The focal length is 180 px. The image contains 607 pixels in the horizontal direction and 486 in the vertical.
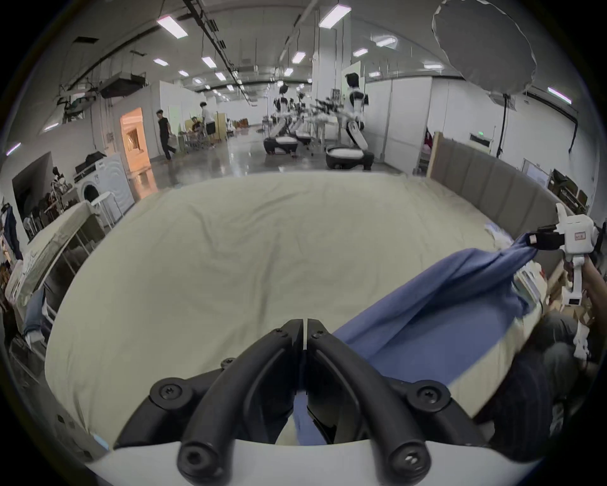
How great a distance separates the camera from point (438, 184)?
3.259 feet

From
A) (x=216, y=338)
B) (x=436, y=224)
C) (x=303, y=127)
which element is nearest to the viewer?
(x=216, y=338)

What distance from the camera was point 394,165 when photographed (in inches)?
114.51

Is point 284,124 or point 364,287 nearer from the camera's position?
point 364,287

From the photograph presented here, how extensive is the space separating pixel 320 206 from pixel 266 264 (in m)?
0.32

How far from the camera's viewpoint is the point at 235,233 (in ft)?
1.57

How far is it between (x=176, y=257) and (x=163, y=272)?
0.185ft

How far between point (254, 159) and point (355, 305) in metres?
3.69

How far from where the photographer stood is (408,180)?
0.98 m

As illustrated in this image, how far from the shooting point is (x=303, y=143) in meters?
4.42

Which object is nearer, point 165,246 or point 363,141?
point 165,246

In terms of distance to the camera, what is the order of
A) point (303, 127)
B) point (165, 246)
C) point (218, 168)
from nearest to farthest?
point (165, 246) → point (218, 168) → point (303, 127)

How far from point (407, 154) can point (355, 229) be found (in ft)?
9.64

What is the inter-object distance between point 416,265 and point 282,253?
33.6 cm

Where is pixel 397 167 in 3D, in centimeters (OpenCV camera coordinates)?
(172.7, -140.5, 282.4)

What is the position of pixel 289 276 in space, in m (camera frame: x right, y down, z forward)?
(-0.029, 0.067, 0.366)

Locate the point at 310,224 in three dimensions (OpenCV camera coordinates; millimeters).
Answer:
(21, -56, 523)

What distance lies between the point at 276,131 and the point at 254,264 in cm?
382.3

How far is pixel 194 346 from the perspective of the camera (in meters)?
0.23

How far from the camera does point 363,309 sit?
0.30 metres

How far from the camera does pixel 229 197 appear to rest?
678mm

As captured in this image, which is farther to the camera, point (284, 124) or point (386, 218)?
point (284, 124)

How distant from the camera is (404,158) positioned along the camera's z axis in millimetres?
2566
